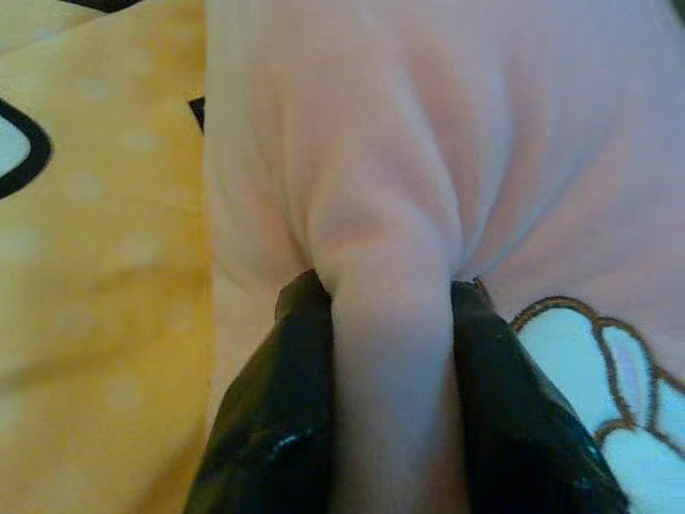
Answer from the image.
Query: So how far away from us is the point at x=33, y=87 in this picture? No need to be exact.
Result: Depth: 6 inches.
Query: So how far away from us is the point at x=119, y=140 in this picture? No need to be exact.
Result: Depth: 6 inches.
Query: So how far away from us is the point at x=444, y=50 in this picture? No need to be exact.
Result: Depth: 3 inches.
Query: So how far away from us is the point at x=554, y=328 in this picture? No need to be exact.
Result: Depth: 4 inches.
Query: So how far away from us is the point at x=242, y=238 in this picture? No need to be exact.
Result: Depth: 5 inches.
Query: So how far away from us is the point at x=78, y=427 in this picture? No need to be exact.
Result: Depth: 4 inches.
